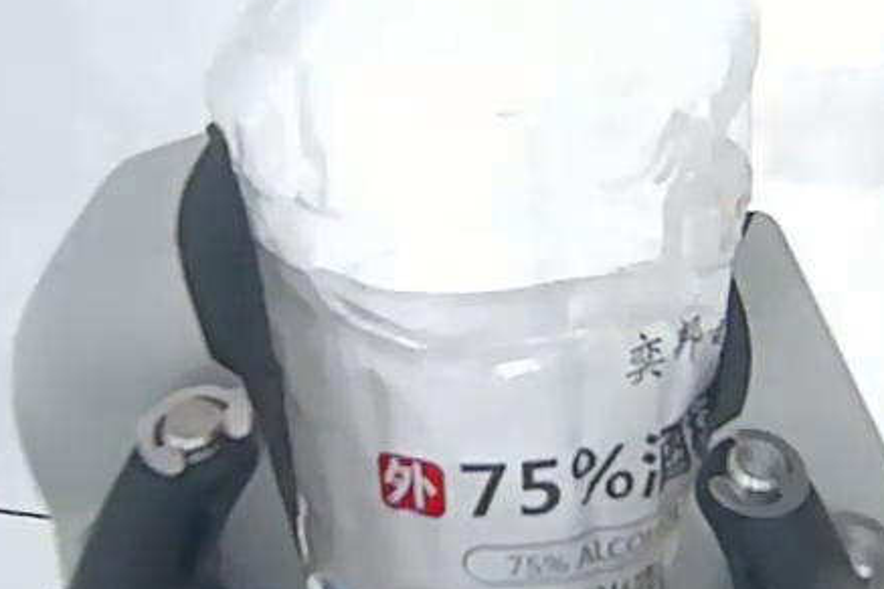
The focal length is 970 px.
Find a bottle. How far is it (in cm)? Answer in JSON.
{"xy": [484, 104], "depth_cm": 8.8}
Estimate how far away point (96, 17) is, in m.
1.45
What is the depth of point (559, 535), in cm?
10.7
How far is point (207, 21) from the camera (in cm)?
134.1
